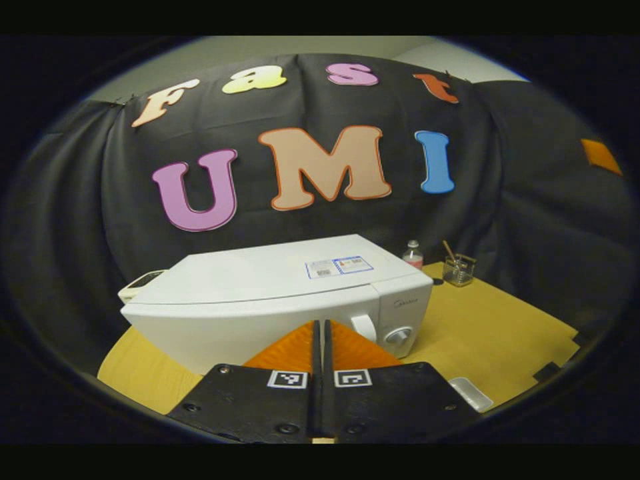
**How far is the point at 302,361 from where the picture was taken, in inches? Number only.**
3.5

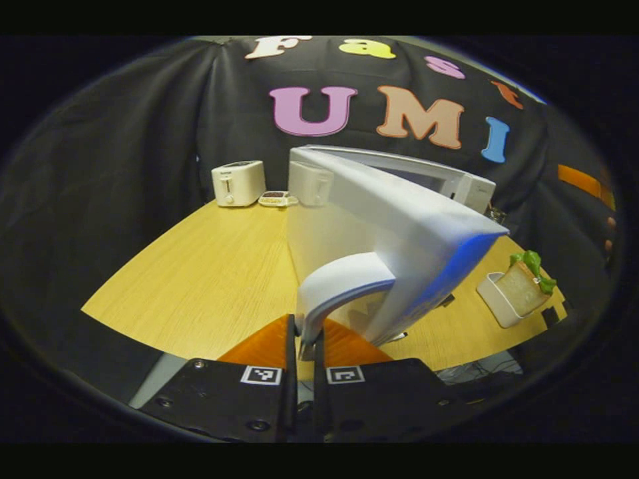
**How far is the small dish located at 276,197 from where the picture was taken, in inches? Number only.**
25.3

